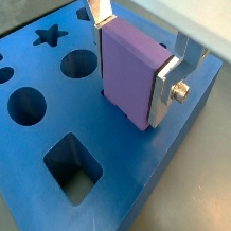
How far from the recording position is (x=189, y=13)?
6.8 cm

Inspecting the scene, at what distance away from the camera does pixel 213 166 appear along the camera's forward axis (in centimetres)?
18.3

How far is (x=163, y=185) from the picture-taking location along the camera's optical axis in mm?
172

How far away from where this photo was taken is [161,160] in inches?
5.23

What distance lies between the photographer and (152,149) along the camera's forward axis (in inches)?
5.40

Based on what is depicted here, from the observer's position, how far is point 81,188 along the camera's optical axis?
17.3cm

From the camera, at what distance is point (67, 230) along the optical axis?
0.347ft

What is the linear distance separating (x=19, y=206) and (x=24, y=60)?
0.133 m

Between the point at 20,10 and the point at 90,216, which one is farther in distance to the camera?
the point at 20,10

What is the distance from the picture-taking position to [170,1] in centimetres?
7.2

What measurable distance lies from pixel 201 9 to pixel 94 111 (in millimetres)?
111

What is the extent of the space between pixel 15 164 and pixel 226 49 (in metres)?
0.147

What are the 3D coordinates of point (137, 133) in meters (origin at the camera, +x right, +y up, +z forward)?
(0.019, -0.012, 0.145)

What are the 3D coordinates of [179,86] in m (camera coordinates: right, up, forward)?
(0.043, 0.014, 0.109)

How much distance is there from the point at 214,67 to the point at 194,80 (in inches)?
1.41

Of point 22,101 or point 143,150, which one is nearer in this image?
point 143,150

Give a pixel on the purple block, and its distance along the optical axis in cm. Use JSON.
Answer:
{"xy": [130, 70], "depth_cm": 12.2}

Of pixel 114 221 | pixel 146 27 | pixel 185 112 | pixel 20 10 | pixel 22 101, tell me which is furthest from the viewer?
pixel 20 10
